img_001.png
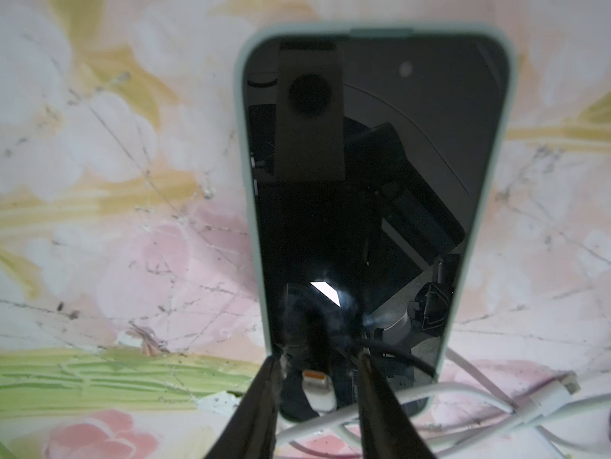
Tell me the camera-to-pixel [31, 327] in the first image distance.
around 0.114 metres
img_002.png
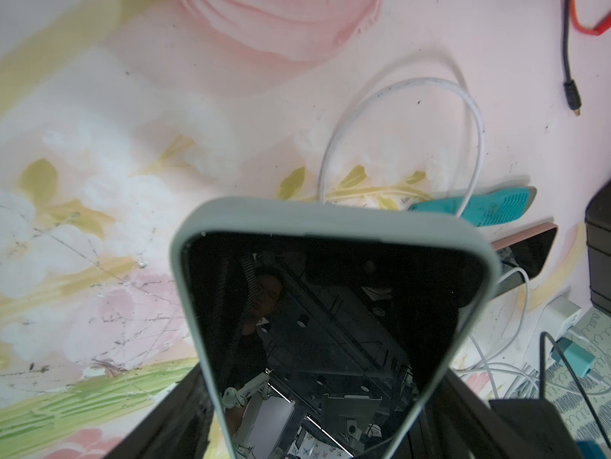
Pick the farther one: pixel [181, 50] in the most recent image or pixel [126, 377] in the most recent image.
pixel [126, 377] in the most recent image
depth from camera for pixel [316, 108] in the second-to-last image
around 0.067 metres
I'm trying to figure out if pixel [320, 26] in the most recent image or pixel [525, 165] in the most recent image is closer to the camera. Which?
pixel [320, 26] in the most recent image
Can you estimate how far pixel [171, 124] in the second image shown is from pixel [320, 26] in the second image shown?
around 0.087 metres
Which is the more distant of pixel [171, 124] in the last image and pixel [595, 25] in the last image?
pixel [595, 25] in the last image
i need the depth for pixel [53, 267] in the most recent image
around 0.134 metres
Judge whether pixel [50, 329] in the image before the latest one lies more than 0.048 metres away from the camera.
yes
